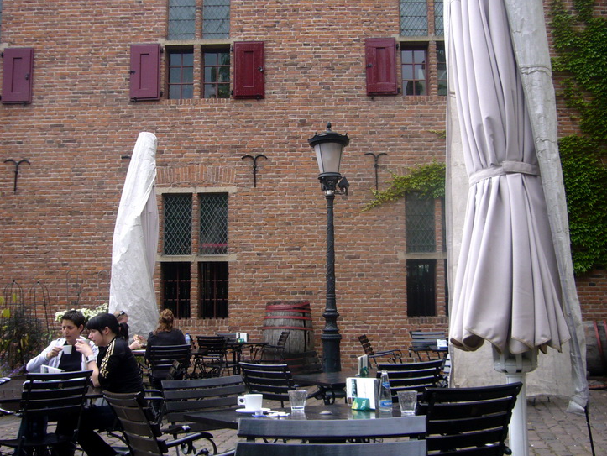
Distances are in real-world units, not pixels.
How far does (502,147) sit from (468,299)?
0.70 meters

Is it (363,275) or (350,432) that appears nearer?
(350,432)

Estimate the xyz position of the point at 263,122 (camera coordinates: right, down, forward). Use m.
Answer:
(-0.71, -1.87, 11.54)

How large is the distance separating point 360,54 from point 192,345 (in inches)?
232

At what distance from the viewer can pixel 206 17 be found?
12.1 meters

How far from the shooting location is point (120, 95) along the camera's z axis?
11804mm

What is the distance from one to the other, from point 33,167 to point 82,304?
8.67 ft

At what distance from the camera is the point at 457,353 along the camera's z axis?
3.51 metres

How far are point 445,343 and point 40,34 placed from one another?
359 inches

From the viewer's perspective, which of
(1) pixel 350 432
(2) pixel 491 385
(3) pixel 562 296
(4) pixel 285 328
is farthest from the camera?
(4) pixel 285 328

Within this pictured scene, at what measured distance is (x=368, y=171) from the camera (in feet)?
37.0

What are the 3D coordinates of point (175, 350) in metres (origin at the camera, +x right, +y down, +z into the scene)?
(-1.58, 1.51, 7.93)

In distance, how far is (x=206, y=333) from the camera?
11.1 meters

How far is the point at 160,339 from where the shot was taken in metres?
8.35

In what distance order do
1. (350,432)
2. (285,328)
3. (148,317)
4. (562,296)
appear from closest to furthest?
(350,432) < (562,296) < (148,317) < (285,328)

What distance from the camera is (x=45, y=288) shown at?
11.4 meters

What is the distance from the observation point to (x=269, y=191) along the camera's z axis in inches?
447

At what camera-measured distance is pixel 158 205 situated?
1168 centimetres

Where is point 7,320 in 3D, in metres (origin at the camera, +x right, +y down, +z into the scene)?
(-4.53, 1.42, 9.96)

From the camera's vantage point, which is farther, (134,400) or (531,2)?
(134,400)

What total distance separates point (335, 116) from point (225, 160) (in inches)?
82.4

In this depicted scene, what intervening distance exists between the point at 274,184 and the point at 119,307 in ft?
14.6
